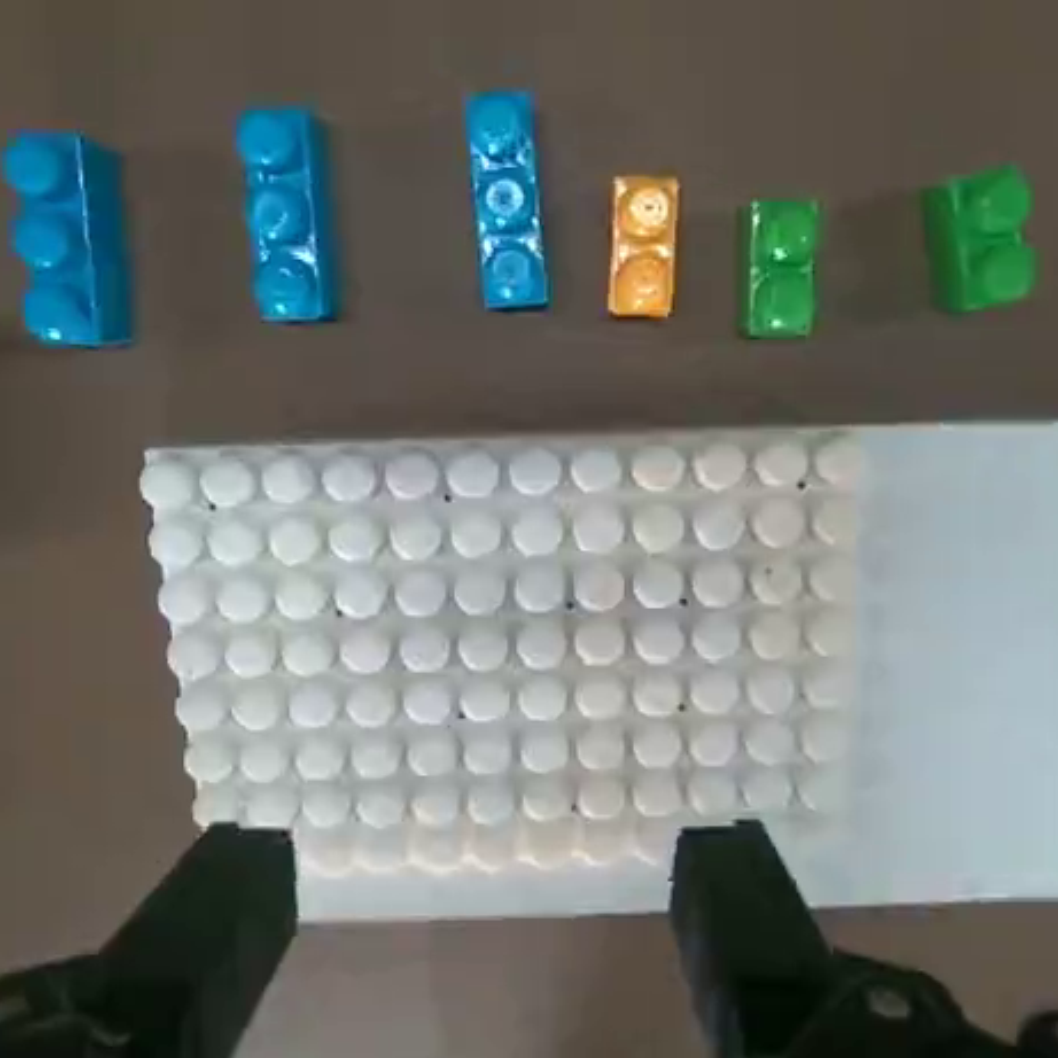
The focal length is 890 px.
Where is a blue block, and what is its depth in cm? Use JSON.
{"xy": [63, 177], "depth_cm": 40.5}
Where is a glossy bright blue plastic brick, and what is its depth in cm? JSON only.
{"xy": [281, 138], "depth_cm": 39.7}
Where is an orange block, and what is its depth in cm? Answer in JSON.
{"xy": [643, 200], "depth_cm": 40.4}
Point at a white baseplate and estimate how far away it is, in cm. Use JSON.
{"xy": [471, 664], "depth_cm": 48.0}
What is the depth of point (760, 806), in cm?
51.1
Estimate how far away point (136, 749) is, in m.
0.53
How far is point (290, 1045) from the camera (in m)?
0.59
